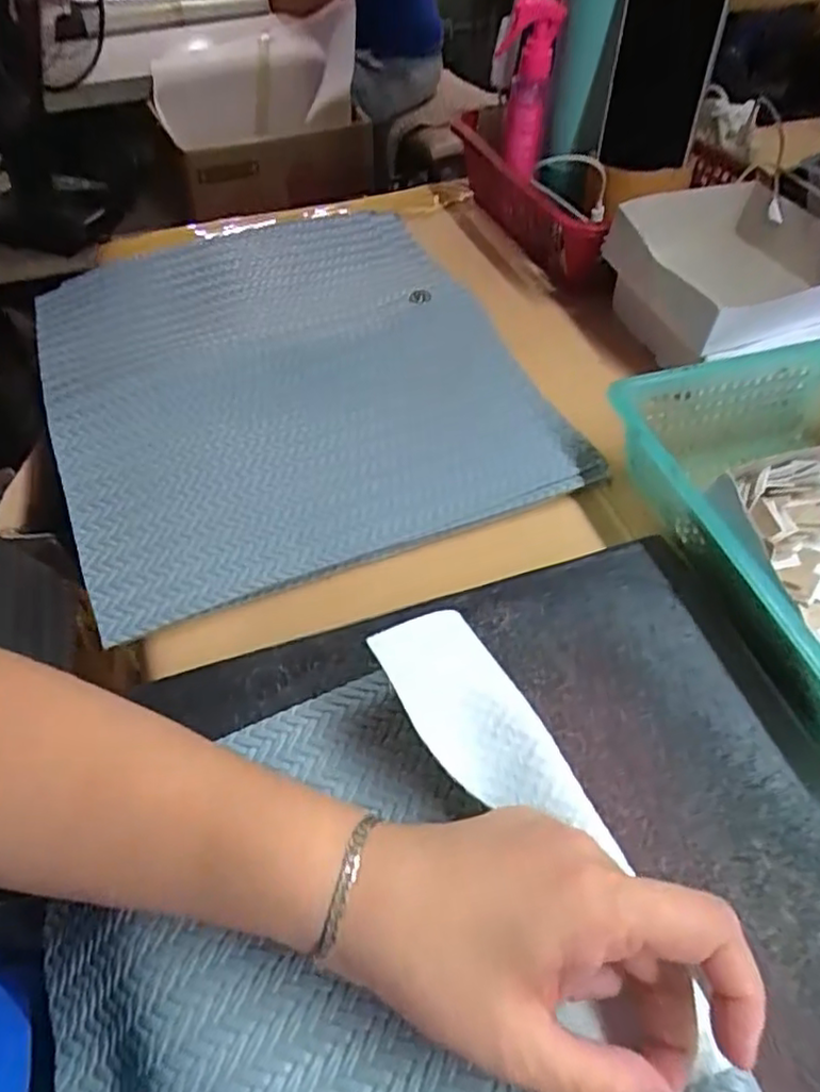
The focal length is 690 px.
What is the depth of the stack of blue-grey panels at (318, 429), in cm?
50.9
